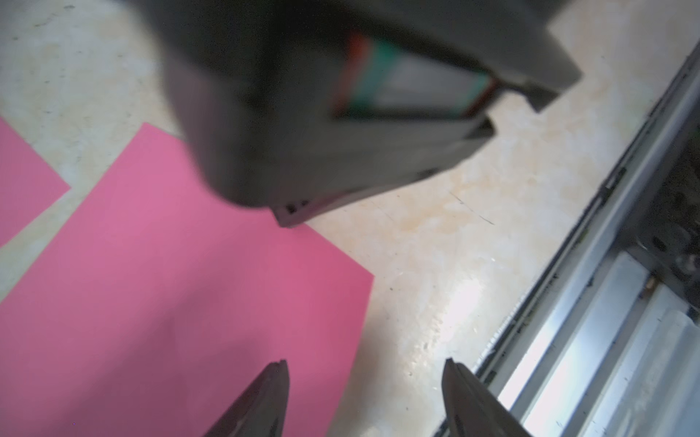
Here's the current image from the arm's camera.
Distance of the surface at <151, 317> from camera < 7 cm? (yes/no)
No
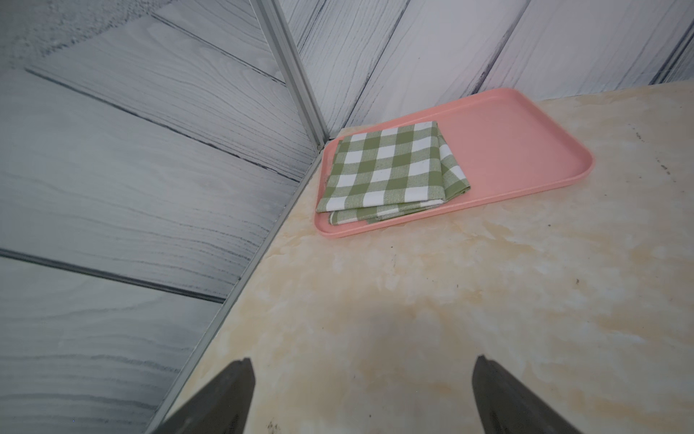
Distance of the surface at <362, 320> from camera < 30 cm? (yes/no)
Yes
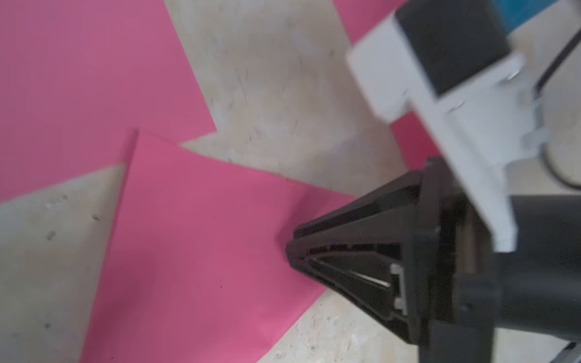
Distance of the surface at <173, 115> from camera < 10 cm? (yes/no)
No
